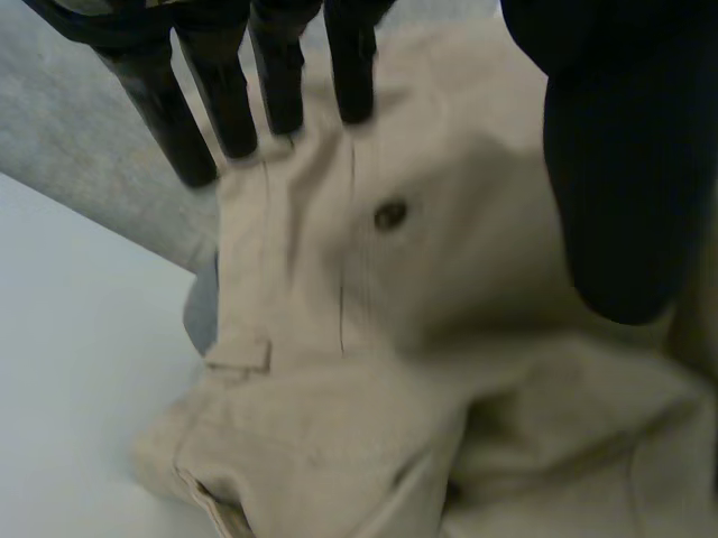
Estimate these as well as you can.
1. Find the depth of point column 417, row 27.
I'd say 25.7 cm.
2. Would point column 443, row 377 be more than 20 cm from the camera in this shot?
No.
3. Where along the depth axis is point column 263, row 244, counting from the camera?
Maybe 23.7 cm.
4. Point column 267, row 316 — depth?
It's about 22.0 cm away.
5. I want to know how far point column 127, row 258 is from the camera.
43.9 cm from the camera.
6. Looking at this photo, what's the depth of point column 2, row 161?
Roughly 43.9 cm.
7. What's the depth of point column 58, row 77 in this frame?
Roughly 42.5 cm.
